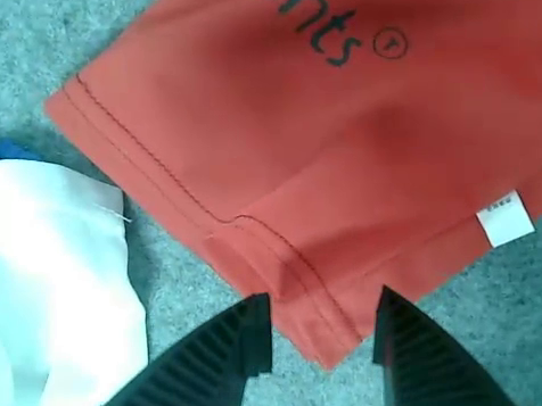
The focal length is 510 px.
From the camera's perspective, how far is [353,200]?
183mm

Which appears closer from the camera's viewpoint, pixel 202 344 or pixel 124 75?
pixel 202 344

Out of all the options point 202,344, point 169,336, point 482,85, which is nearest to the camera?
point 202,344

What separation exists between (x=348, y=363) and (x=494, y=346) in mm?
58

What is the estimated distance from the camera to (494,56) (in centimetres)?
17.0

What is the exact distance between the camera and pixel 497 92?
0.172 metres

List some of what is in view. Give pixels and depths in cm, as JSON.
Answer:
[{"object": "white shirt", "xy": [27, 311], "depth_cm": 19.5}, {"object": "small white tag", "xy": [503, 220], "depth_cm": 18.2}]

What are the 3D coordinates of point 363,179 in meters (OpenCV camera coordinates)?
(0.033, -0.009, 0.181)

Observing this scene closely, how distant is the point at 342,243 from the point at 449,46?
0.254 feet

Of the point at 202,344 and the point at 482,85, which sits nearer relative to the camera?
the point at 202,344

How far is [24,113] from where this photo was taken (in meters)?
0.202

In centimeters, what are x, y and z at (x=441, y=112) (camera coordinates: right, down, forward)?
(5.8, -3.1, 17.5)

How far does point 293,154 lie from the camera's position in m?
0.183

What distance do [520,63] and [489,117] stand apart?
0.020 meters

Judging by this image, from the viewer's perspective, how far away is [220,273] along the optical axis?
0.201 meters

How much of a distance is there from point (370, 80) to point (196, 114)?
0.200 ft

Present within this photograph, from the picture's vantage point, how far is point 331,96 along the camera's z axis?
177 mm

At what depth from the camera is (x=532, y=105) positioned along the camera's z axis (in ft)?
0.562
